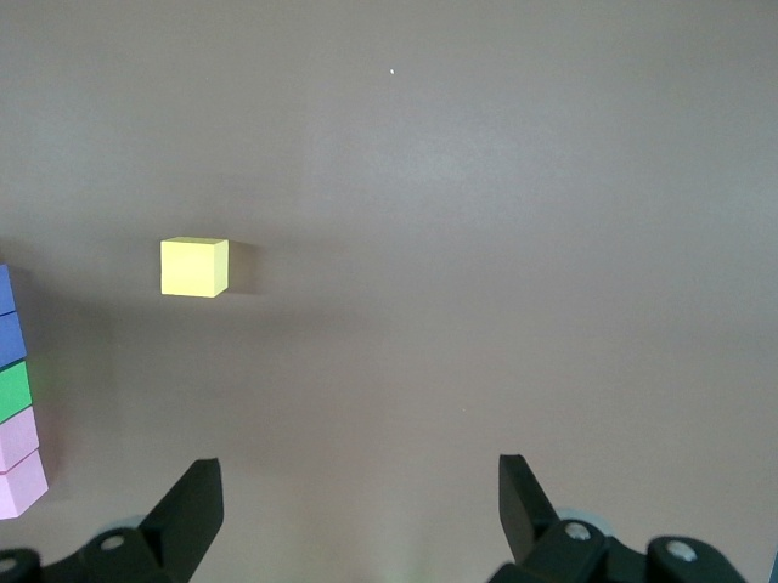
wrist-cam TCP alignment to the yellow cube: 21 cm to the left / 5 cm up
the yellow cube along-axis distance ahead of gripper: 39 cm
